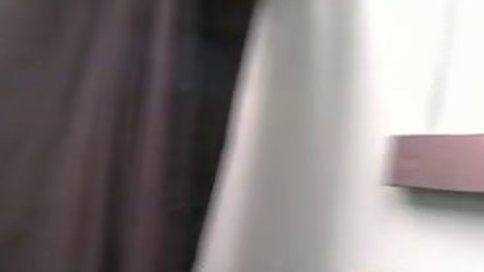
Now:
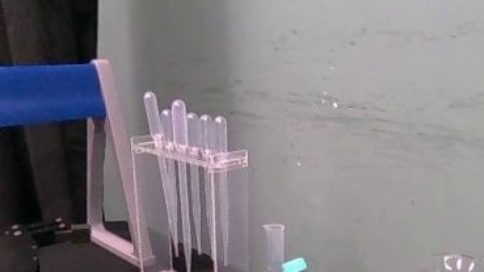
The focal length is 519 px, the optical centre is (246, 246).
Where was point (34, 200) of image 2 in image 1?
out of view
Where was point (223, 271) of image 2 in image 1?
out of view
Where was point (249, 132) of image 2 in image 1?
out of view
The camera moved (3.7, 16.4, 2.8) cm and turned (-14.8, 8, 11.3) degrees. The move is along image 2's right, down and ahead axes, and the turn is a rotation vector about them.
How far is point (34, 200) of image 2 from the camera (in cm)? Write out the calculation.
Same point in image 1: out of view, so can't triangulate
Depth ≈ 111.6 cm
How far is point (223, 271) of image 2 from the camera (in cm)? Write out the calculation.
Same point in image 1: out of view, so can't triangulate
Depth ≈ 55.6 cm
